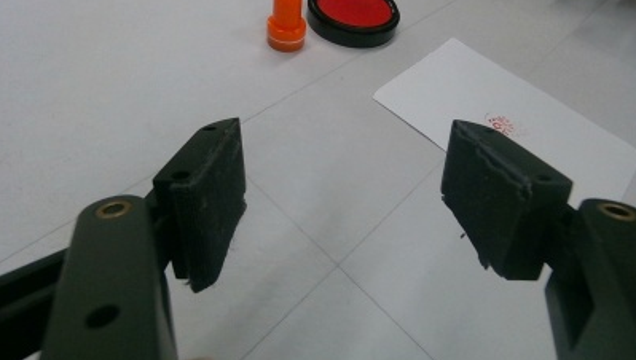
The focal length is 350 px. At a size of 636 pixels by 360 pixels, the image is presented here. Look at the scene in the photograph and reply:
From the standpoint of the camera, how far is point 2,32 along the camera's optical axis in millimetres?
205

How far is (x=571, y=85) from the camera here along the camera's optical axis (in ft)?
0.823

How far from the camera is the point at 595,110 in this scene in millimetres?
238

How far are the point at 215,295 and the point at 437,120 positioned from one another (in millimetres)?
159

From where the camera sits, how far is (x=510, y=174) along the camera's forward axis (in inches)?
3.17

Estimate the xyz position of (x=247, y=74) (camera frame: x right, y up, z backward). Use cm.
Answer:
(-4.3, 6.6, -21.3)

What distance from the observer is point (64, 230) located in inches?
5.67

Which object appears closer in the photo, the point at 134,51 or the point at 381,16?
the point at 134,51

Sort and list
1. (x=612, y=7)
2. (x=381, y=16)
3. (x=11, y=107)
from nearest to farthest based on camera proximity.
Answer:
(x=11, y=107)
(x=381, y=16)
(x=612, y=7)

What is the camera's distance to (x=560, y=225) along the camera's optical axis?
75 mm

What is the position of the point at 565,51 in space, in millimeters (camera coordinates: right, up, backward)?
(201, 105, -276)

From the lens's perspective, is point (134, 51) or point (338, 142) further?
point (134, 51)

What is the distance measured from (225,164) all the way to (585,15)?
1.257 feet

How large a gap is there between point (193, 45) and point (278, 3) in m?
0.061

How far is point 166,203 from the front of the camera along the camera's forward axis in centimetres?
7.8

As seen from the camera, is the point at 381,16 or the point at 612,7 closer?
the point at 381,16

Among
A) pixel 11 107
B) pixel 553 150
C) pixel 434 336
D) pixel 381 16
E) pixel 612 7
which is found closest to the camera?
pixel 434 336

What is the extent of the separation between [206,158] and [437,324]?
0.116 metres

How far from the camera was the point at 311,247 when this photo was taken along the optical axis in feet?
0.508

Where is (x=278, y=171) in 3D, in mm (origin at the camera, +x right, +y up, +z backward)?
(-20, 5, -176)

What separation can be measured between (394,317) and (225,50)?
187mm

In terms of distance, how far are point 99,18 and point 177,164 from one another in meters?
0.207

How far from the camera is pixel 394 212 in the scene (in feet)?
0.560
